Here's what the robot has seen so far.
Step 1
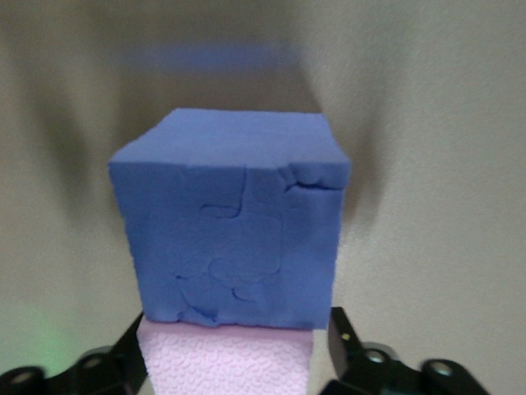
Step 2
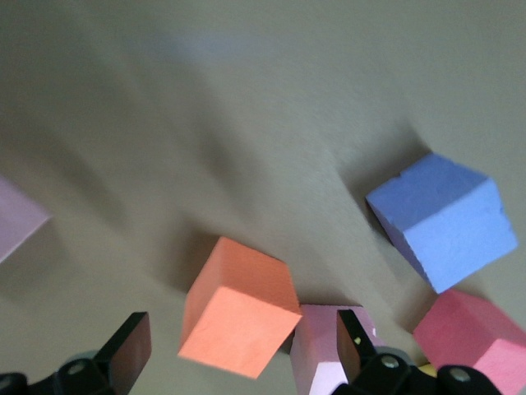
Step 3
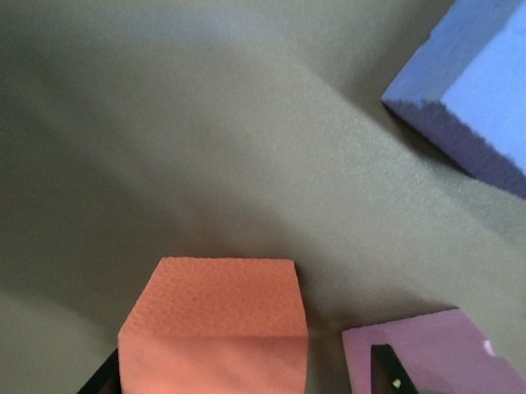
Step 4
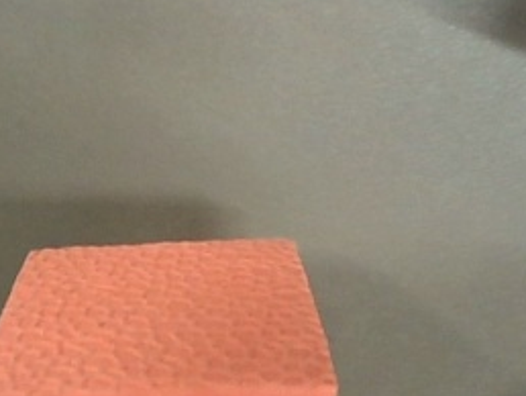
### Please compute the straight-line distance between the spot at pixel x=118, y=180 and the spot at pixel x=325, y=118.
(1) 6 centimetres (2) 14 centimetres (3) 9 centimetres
(1) 6 centimetres

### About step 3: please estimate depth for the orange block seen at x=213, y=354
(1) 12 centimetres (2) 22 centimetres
(1) 12 centimetres

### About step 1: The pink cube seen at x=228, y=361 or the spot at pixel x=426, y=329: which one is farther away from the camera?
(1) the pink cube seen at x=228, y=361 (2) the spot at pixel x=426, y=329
(2) the spot at pixel x=426, y=329

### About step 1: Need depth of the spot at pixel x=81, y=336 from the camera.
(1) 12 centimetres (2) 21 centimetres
(2) 21 centimetres

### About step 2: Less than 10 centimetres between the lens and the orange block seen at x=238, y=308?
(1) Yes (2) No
(2) No

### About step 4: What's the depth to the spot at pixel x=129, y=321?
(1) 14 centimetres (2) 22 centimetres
(1) 14 centimetres

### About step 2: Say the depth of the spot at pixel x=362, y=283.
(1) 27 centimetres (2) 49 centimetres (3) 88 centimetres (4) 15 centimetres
(1) 27 centimetres

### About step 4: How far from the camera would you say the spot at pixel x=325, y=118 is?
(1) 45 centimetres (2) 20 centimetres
(2) 20 centimetres

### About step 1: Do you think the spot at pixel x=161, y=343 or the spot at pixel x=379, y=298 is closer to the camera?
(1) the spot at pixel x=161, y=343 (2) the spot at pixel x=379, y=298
(1) the spot at pixel x=161, y=343

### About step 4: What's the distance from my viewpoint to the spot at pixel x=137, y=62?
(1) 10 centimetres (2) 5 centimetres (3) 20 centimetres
(3) 20 centimetres

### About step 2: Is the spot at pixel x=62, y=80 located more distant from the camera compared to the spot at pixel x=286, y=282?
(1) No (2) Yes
(1) No

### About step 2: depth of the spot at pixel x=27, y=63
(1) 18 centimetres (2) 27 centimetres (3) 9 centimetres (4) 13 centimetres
(1) 18 centimetres

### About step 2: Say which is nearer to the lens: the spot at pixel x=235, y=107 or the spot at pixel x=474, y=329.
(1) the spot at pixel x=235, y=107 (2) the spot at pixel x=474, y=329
(1) the spot at pixel x=235, y=107

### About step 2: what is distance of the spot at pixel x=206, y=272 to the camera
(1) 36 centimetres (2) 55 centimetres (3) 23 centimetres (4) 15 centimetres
(3) 23 centimetres

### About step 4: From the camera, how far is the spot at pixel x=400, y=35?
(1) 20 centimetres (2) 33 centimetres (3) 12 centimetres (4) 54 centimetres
(1) 20 centimetres

